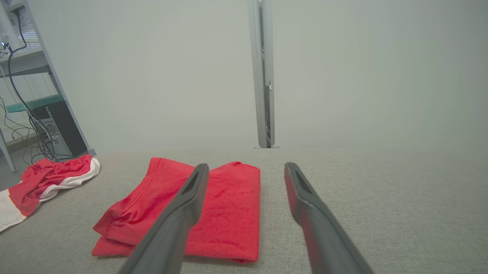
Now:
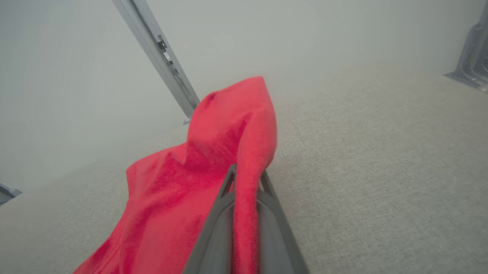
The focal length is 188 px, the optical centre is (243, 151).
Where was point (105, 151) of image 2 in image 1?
[181, 148]
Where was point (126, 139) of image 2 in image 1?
[202, 145]
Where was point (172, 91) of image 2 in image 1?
[258, 122]
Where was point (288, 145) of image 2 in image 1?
[382, 188]
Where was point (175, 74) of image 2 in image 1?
[267, 111]
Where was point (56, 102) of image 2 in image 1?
[170, 100]
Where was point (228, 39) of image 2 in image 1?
[320, 100]
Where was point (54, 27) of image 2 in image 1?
[201, 52]
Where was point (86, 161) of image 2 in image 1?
[162, 150]
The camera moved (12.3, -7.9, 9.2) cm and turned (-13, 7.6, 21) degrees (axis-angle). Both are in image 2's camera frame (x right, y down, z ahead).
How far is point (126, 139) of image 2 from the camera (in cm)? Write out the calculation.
In image 1: (202, 145)
Lens distortion: small
With the camera's turn undone = (202, 145) rotated by (13, -7.6, -21) degrees = (167, 122)
Shift in x = 167 - 126 = 41 px
Pixels from centre = 167 - 243 = -76 px
Depth = (focal length × move right - pixels from centre × move ahead) / shift = (188 × 12.3 - (-76) × 9.2) / 41 = (2312.4 - (-699.2)) / 41 = 3011.6 / 41 = 73.5 cm
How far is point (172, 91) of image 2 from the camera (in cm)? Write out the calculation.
In image 1: (258, 122)
Lens distortion: small
With the camera's turn undone = (258, 122) rotated by (13, -7.6, -21) degrees = (213, 78)
Shift in x = 213 - 172 = 41 px
Pixels from centre = 213 - 243 = -30 px
Depth = (focal length × move right - pixels from centre × move ahead) / shift = (188 × 12.3 - (-30) × 9.2) / 41 = (2312.4 - (-276)) / 41 = 2588.4 / 41 = 63.1 cm
